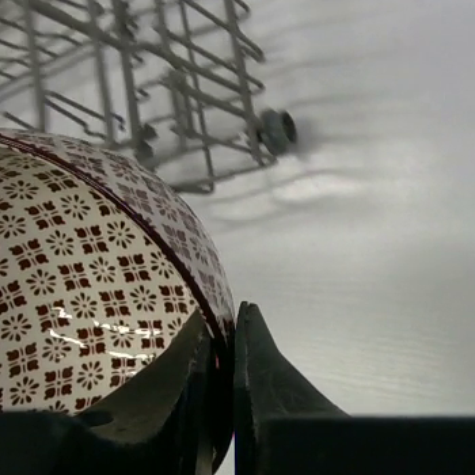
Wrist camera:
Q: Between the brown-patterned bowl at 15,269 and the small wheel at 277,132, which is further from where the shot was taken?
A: small wheel
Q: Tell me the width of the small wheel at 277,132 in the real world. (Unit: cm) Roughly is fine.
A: 3
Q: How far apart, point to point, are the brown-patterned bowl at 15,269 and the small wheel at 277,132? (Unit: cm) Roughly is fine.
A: 24
